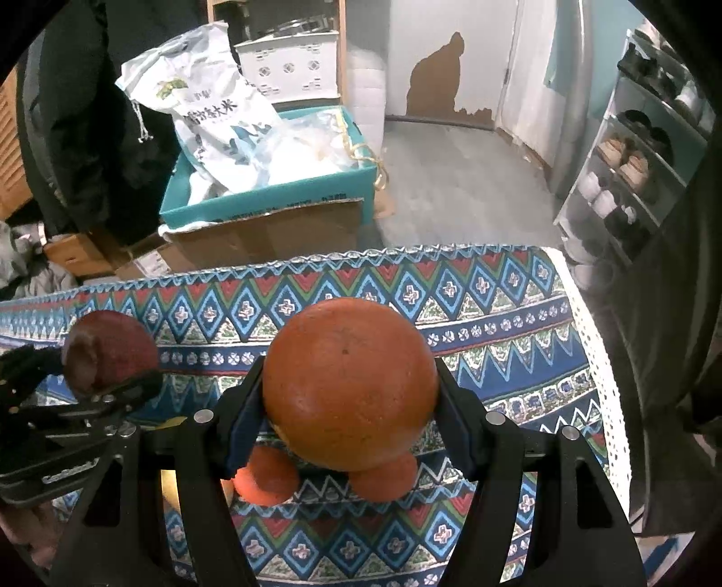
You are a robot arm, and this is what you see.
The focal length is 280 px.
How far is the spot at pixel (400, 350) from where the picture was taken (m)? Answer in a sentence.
The camera is separated from the spot at pixel (400, 350) by 0.083 meters.

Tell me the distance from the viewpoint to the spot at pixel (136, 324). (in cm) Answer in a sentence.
The camera sees the spot at pixel (136, 324) at a depth of 13.6 centimeters.

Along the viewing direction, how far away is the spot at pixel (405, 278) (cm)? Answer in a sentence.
From the viewpoint of this photo, the spot at pixel (405, 278) is 24.3 centimeters away.

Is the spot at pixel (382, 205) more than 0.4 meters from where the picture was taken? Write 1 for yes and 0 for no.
1

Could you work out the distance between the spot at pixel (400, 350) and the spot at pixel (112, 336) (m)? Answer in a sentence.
The 3D distance between the spot at pixel (400, 350) and the spot at pixel (112, 336) comes to 0.152 meters.

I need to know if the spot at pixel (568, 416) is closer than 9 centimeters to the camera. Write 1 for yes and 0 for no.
0

